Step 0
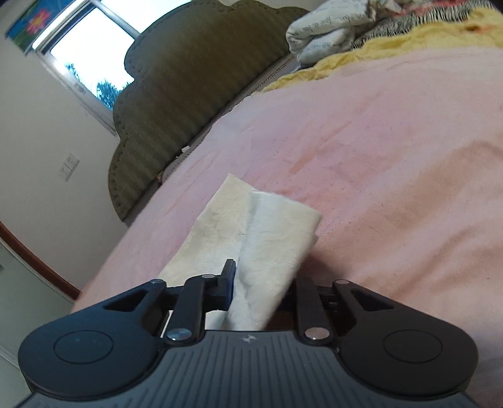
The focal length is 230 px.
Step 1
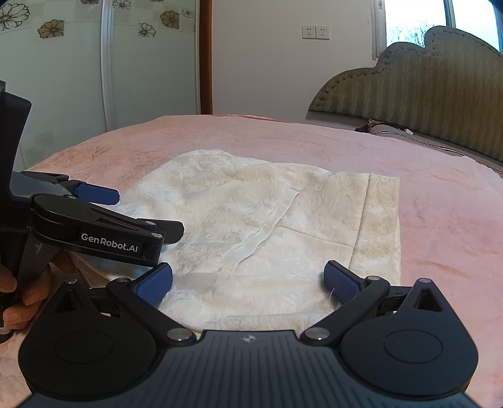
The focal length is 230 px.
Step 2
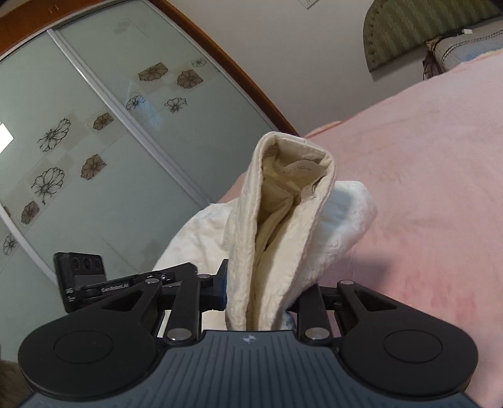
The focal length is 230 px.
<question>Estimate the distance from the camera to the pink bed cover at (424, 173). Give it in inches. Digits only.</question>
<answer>7.4</answer>
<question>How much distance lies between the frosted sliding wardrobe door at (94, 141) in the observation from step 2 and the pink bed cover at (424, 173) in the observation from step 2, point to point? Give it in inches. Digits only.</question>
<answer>50.2</answer>
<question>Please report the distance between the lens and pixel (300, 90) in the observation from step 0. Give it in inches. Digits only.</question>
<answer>13.6</answer>
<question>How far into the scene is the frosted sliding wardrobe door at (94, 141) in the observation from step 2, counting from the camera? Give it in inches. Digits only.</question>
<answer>37.4</answer>
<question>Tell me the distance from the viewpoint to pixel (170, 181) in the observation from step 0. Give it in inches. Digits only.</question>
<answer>24.2</answer>
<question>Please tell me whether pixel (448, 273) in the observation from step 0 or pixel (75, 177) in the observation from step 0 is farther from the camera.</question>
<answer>pixel (75, 177) in the observation from step 0</answer>
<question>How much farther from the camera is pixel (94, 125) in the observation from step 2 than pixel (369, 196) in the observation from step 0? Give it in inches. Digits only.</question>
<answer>32.9</answer>
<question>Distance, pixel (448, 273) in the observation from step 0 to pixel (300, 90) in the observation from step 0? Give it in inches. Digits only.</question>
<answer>14.2</answer>
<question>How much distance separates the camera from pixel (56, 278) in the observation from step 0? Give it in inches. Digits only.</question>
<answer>48.5</answer>
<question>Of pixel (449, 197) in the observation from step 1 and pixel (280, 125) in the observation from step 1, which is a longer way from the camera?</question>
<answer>pixel (280, 125) in the observation from step 1</answer>
